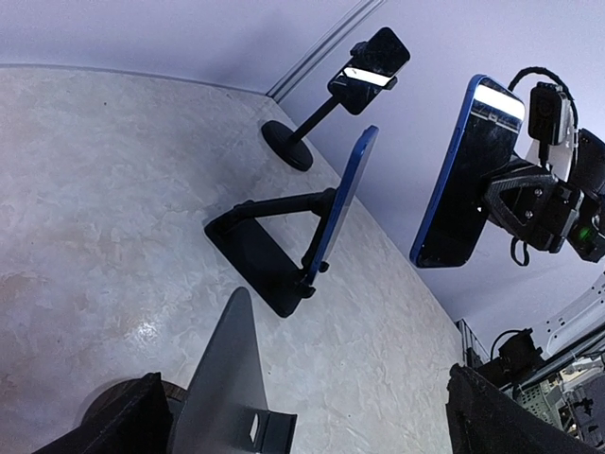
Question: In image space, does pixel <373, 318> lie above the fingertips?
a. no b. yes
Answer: b. yes

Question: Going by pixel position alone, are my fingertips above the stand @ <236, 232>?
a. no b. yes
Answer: a. no

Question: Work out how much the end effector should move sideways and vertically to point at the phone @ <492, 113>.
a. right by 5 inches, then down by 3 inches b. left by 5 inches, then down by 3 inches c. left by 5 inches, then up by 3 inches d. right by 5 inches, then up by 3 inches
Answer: d. right by 5 inches, then up by 3 inches

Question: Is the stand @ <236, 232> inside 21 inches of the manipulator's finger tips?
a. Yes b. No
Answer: a. Yes

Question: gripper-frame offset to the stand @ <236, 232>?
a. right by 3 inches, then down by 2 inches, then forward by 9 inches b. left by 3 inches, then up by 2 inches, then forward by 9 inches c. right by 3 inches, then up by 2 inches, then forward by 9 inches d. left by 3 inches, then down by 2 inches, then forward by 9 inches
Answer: d. left by 3 inches, then down by 2 inches, then forward by 9 inches

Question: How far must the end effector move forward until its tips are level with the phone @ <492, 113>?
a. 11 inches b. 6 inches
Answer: b. 6 inches

